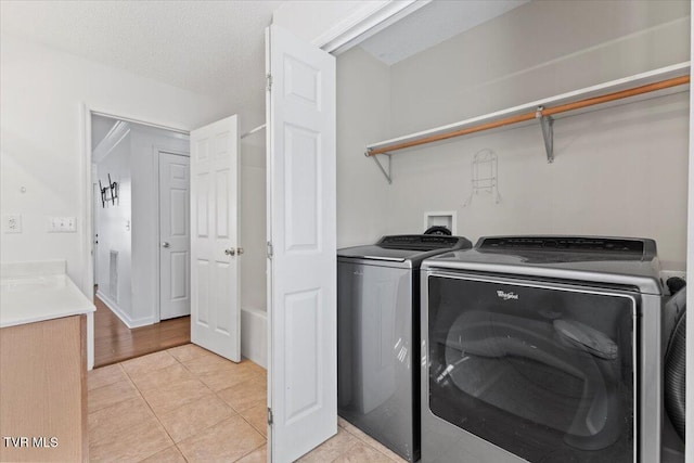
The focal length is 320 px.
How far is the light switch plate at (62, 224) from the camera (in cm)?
226.2
